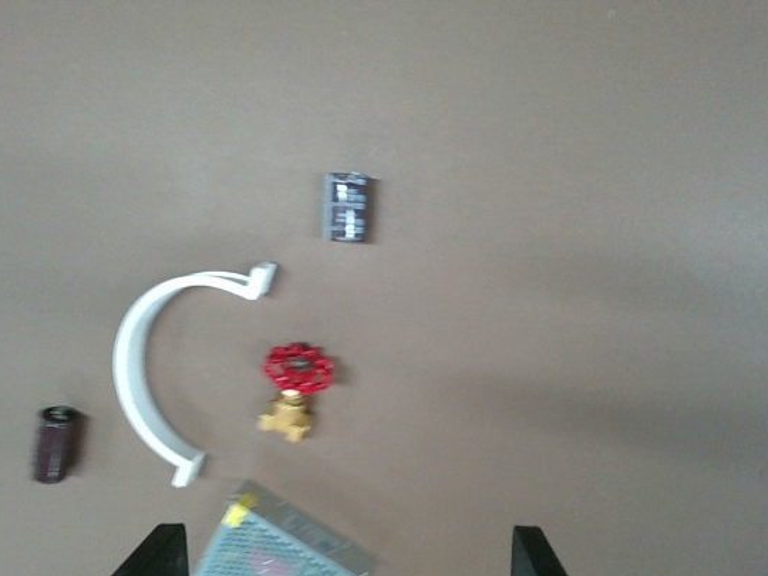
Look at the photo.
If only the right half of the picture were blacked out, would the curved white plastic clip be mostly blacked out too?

No.

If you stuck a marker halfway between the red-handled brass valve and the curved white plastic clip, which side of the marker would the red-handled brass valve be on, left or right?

Right.

